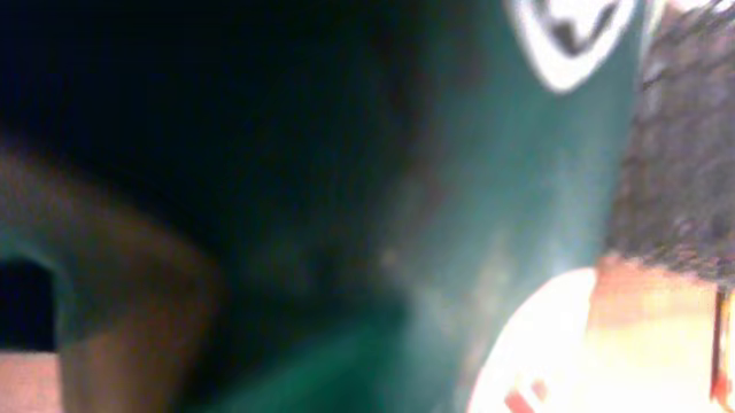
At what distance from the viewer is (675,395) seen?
0.589 metres

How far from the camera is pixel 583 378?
48.7 centimetres

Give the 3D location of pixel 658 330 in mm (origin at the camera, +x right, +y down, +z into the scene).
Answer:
(442, 188, 561)

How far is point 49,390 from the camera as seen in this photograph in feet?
0.807

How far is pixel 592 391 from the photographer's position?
19.49 inches

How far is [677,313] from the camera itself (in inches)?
22.93

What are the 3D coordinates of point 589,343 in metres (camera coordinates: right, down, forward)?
(0.293, 0.180, 0.490)

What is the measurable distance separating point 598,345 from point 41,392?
23.15 inches

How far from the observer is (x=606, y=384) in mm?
510

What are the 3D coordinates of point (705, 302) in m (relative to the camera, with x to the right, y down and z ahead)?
(0.567, 0.159, 0.621)

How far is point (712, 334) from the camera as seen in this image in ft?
2.080

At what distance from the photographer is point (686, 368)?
0.600 meters

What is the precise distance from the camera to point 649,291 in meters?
0.547
